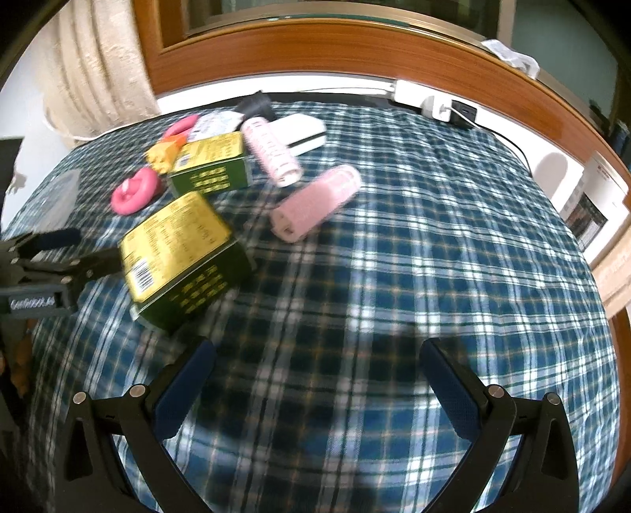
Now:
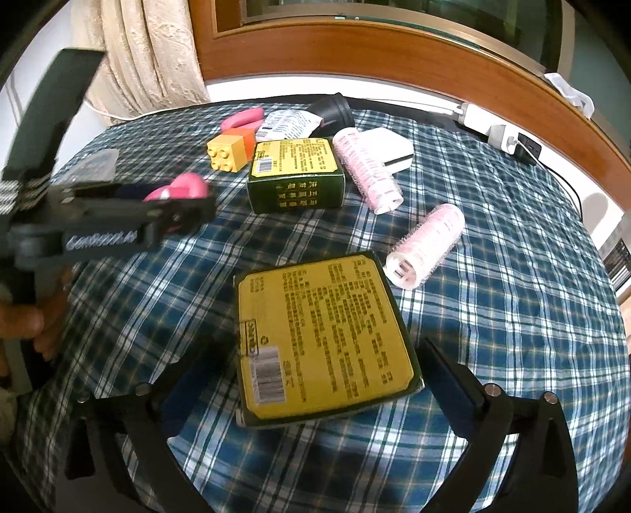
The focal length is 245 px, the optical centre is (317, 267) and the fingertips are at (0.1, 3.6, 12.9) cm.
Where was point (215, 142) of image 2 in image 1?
[152, 150]
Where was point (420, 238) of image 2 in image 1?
[296, 196]
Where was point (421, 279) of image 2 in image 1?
[305, 232]
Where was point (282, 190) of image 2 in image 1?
[197, 179]
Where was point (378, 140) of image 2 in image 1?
[289, 125]
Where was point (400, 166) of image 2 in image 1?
[313, 144]
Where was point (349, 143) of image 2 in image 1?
[252, 131]
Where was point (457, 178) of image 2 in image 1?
[375, 147]
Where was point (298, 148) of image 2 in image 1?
[213, 143]
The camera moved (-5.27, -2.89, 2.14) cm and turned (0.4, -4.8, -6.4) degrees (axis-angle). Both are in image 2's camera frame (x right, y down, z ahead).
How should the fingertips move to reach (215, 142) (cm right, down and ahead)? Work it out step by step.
Same point in image 1: (152, 150)
Lens distortion: too large to triangulate
Depth: about 20.2 cm
Right of the camera: about -10.0 cm
Down from the camera: about -12.2 cm
Offset = (right, down, depth) - fingertips = (-10.0, -12.2, 20.2) - (0.1, 3.6, 12.9) = (-10.1, -15.8, 7.3) cm
If I closed now, would that point be between the fingertips? no
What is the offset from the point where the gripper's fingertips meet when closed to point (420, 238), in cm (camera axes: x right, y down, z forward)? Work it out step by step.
Same point in image 1: (296, 196)
Lens distortion: too large to triangulate
Depth: about 13.0 cm
Right of the camera: about 5.8 cm
Down from the camera: about -1.6 cm
Offset = (right, down, depth) - fingertips = (5.8, -1.6, 13.0) - (0.1, 3.6, 12.9) = (5.7, -5.2, 0.1) cm
If I closed now, would that point be between the fingertips? no
